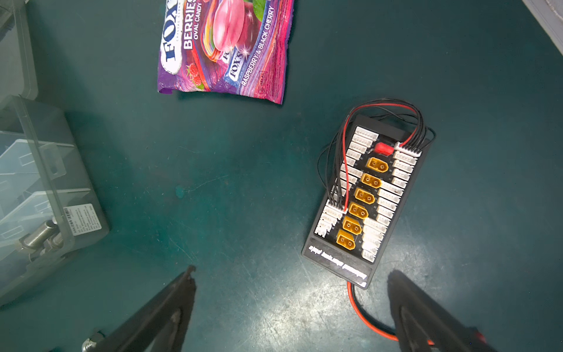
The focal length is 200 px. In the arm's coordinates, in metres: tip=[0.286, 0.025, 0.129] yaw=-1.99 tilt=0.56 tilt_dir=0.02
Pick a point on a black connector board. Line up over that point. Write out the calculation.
Black connector board: pixel (343, 242)
Where the gripper would land: (315, 229)
Offset right in the image ≈ 0.026 m
Offset up in the image ≈ -0.008 m
Image right, in the arm's axes = (cos(yaw), sin(yaw)) = (cos(-1.99), sin(-1.99)) = (-0.407, -0.913)
Image up, in the arm's axes = (-sin(yaw), cos(yaw)) = (0.913, -0.407)
Move = offset right * image right + offset up * image up = 0.026 * (-0.407, -0.913) + (-0.008) * (0.913, -0.407) = (-0.018, -0.020) m
Target = tip + move = (0.286, 0.025) + (-0.018, -0.020) = (0.268, 0.005) m
Distance to move = sqrt((-0.018)^2 + (-0.020)^2) = 0.027 m
Lined up before the move (within 0.02 m)? 0.027 >= 0.02, so no
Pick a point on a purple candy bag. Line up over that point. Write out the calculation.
Purple candy bag: pixel (223, 42)
Where the gripper would land: (315, 229)
Offset right in the image ≈ -0.088 m
Offset up in the image ≈ 0.175 m
Image right, in the arm's axes = (cos(yaw), sin(yaw)) = (cos(-1.99), sin(-1.99)) = (-0.407, -0.913)
Image up, in the arm's axes = (-sin(yaw), cos(yaw)) = (0.913, -0.407)
Move = offset right * image right + offset up * image up = -0.088 * (-0.407, -0.913) + 0.175 * (0.913, -0.407) = (0.196, 0.009) m
Target = tip + move = (0.286, 0.025) + (0.196, 0.009) = (0.482, 0.034) m
Distance to move = sqrt(0.196^2 + 0.009^2) = 0.196 m
Lined up before the move (within 0.02 m)? 0.196 >= 0.02, so no
